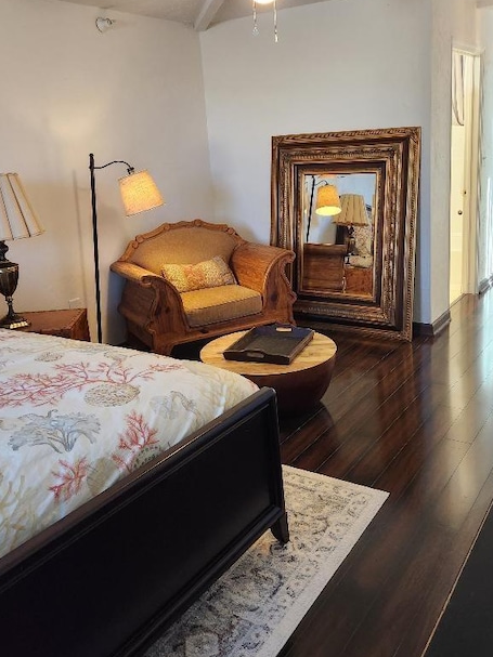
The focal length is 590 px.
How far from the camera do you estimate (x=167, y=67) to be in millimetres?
4810

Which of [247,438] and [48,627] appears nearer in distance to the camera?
[48,627]

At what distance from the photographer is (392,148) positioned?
4.39 metres

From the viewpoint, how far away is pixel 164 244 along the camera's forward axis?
15.7 feet

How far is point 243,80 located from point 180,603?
4353 millimetres

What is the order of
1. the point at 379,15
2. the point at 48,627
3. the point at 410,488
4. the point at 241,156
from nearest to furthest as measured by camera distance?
the point at 48,627 < the point at 410,488 < the point at 379,15 < the point at 241,156

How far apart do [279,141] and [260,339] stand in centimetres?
224

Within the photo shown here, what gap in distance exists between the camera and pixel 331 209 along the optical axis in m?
4.79

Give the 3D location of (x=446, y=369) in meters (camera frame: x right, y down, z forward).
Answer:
(1.36, 0.28, 3.95)

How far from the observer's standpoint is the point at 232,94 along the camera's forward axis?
16.7 ft

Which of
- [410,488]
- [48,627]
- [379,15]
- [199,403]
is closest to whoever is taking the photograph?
[48,627]

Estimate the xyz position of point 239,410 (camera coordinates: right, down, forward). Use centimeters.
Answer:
(-2, 28, 201)

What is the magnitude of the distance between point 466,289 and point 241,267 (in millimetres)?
2438

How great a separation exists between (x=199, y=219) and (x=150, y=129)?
89 cm

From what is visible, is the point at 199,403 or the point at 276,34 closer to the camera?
the point at 199,403

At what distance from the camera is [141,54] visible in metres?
4.56

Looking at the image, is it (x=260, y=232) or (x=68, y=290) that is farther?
(x=260, y=232)

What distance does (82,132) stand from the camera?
4.22 meters

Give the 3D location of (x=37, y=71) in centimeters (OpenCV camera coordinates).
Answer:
(-137, -169, 388)

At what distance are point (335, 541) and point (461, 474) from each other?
30.2 inches

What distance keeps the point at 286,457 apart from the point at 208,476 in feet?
3.75

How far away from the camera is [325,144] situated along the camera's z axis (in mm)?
4694

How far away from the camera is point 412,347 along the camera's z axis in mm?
4413
